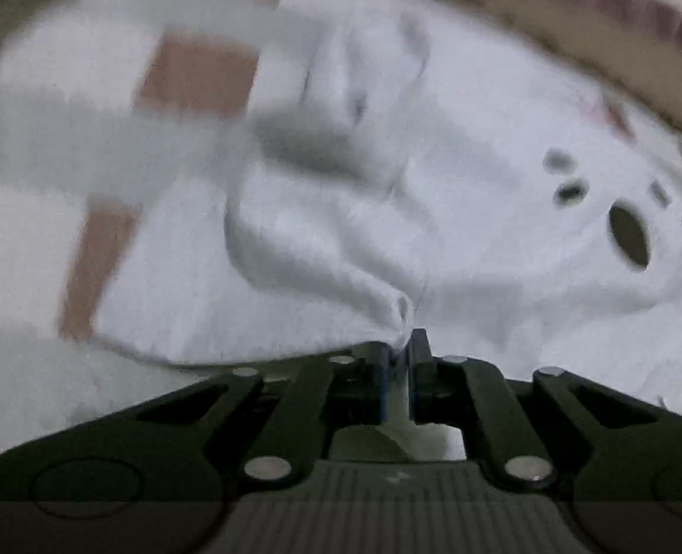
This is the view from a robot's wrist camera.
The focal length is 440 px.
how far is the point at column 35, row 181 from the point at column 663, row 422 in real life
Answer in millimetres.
Around 258 millimetres.
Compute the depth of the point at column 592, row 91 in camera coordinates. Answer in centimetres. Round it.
Around 42 centimetres.
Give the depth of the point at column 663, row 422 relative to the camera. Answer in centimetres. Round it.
Around 6 centimetres.
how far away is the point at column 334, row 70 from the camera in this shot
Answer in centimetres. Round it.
Around 23 centimetres.
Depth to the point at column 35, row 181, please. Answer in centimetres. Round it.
Around 18 centimetres.
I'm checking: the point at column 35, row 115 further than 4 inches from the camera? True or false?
True.
